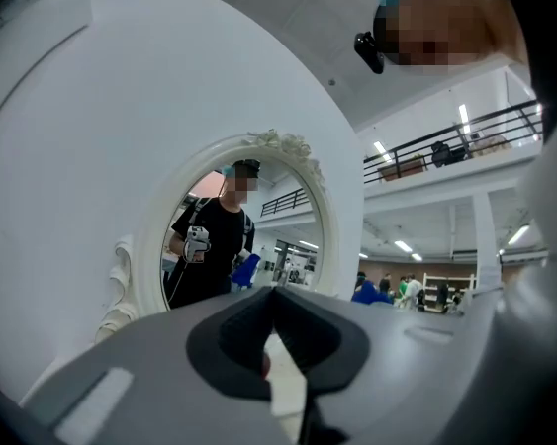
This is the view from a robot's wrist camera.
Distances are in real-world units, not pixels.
How far apart, point to point, are pixel (379,161) and pixel (335,254)?
Around 3428 millimeters.
how about pixel (335,254), is it farther than 250 millimeters from the camera
(Y/N)
Y.
Tell me which of pixel (367,211) and pixel (155,289) sits nearer to the lens.
Pixel (155,289).
